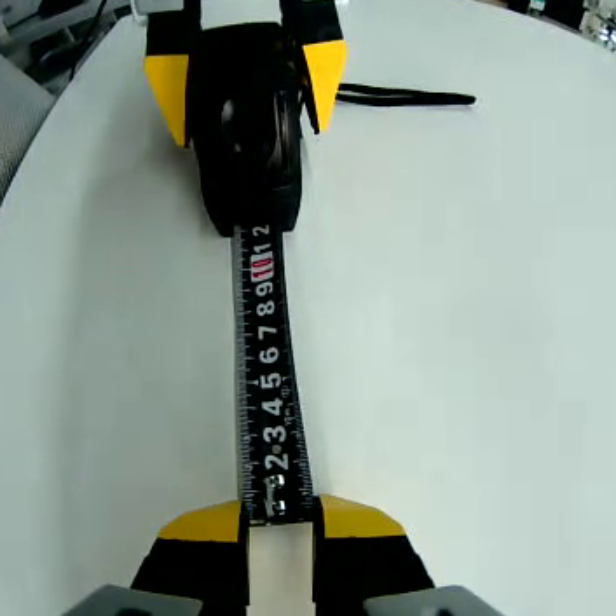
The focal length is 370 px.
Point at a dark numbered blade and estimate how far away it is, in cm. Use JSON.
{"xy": [276, 491], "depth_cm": 11.5}
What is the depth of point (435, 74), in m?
0.233
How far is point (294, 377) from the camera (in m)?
0.134
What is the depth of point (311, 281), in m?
0.160
